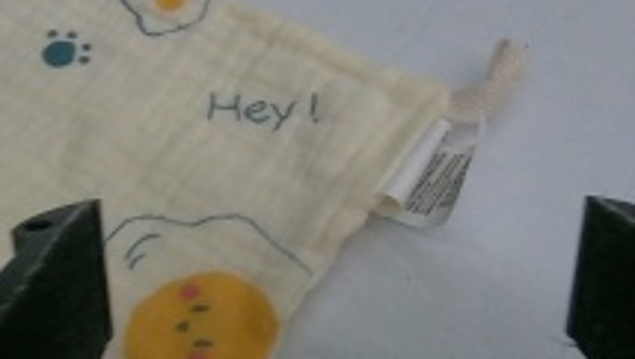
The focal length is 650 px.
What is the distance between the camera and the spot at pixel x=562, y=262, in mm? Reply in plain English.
The spot at pixel x=562, y=262 has a depth from the camera of 163 millimeters.

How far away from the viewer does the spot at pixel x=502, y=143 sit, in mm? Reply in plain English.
The z-distance from the camera to the spot at pixel x=502, y=143 is 182 millimeters.

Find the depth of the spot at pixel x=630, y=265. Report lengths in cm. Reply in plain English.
In camera coordinates, the spot at pixel x=630, y=265 has a depth of 9.1 centimeters.

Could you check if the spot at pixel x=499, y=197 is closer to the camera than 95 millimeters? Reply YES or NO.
NO

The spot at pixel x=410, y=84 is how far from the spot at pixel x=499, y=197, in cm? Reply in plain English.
The actual distance between the spot at pixel x=499, y=197 and the spot at pixel x=410, y=84 is close to 4.3 centimeters.

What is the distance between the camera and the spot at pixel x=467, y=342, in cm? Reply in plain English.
The distance from the camera to the spot at pixel x=467, y=342 is 15.1 centimeters.

